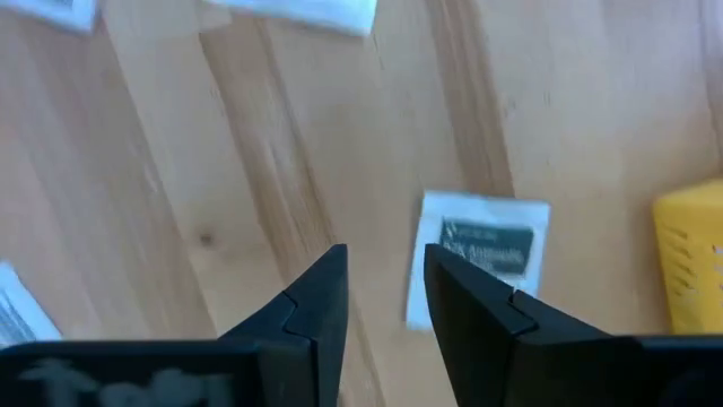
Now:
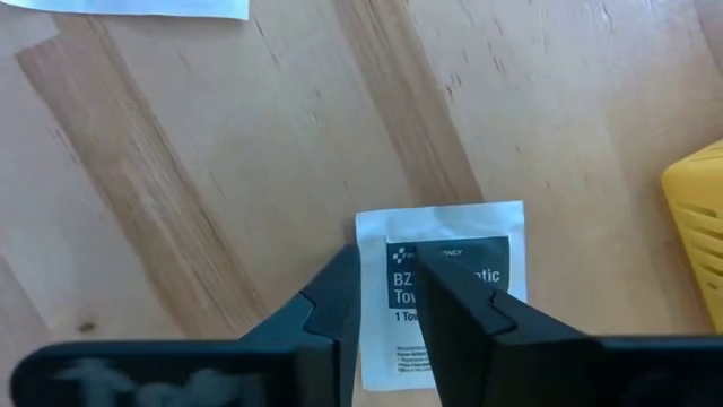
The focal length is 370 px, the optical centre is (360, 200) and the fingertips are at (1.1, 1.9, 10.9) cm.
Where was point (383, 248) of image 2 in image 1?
[440, 223]
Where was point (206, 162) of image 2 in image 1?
[317, 134]
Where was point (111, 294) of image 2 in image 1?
[231, 219]
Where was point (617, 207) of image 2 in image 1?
[616, 220]
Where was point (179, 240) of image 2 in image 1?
[287, 190]
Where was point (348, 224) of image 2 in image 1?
[417, 202]
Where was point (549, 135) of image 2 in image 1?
[575, 159]
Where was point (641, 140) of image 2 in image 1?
[647, 171]
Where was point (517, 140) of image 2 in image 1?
[550, 160]
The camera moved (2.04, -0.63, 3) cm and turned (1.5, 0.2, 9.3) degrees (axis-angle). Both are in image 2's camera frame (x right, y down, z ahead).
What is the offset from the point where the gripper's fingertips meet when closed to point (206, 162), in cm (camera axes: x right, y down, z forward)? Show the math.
In image 1: (317, 134)
Lens distortion: small
Corrected for the turn = (317, 134) rotated by (-1.5, -0.2, -9.3) degrees = (307, 152)
Shift in x = 307 - 206 = 101 px
Pixels from centre = 307 - 360 = -53 px
Depth = (focal length * move right - pixels from centre * move ahead) / shift = (370 * 2.04 - (-53) * 3) / 101 = (754.8 - (-159)) / 101 = 913.8 / 101 = 9.0 cm
Right of the camera = (x - centre x) * depth / focal length = (206 - 360) * 9.0 / 370 = -3.7 cm
Down from the camera = (y - centre y) * depth / focal length = (162 - 200) * 9.0 / 370 = -0.9 cm
Offset = (right, down, depth) - fingertips = (-3.7, -0.9, 9.0) - (1.1, 1.9, 10.9) = (-4.8, -2.8, -1.9) cm
Is that point where the fingertips would close? no
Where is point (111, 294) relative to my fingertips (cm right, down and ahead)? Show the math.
In image 1: (231, 219)
Lens distortion: small
Corrected for the turn = (231, 219) rotated by (-1.5, -0.2, -9.3) degrees = (235, 250)
Shift in x = 235 - 111 = 124 px
Pixels from centre = 235 - 360 = -125 px
Depth = (focal length * move right - pixels from centre * move ahead) / shift = (370 * 2.04 - (-125) * 3) / 124 = (754.8 - (-375)) / 124 = 1129.8 / 124 = 9.1 cm
Right of the camera = (x - centre x) * depth / focal length = (111 - 360) * 9.1 / 370 = -6.1 cm
Down from the camera = (y - centre y) * depth / focal length = (294 - 200) * 9.1 / 370 = 2.3 cm
Offset = (right, down, depth) - fingertips = (-6.1, 2.3, 9.1) - (1.1, 1.9, 10.9) = (-7.2, 0.4, -1.8) cm
Is that point where the fingertips would close? no
